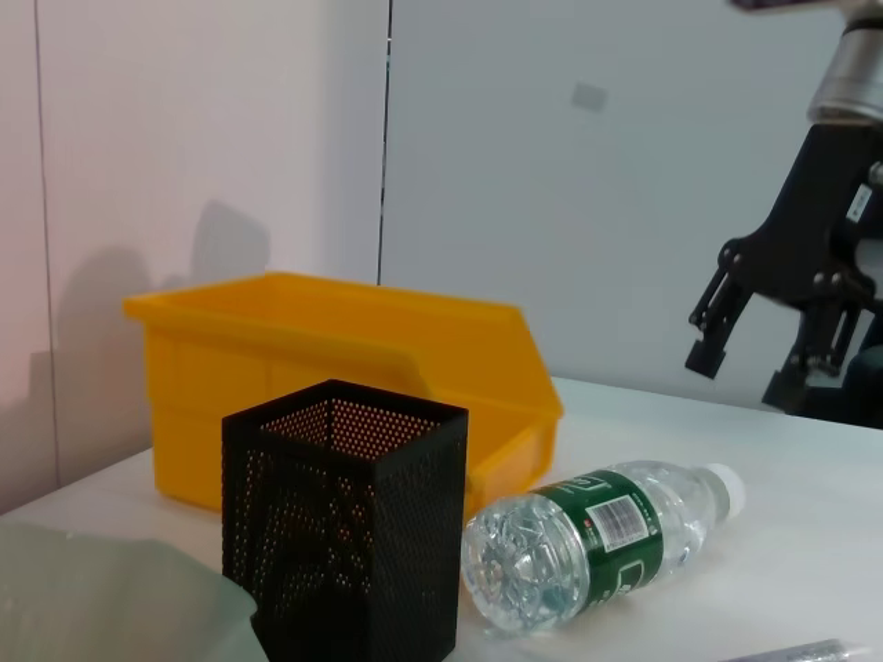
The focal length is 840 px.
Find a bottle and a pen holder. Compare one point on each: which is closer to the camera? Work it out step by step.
Bottle: pixel (562, 548), depth ≈ 35.9 cm
Pen holder: pixel (345, 475), depth ≈ 29.0 cm
Depths: 29.0 < 35.9
Closer: pen holder
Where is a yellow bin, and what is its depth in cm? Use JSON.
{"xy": [235, 345], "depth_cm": 44.0}
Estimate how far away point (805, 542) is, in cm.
48.7
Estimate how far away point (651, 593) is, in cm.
42.2
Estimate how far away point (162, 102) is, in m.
0.56
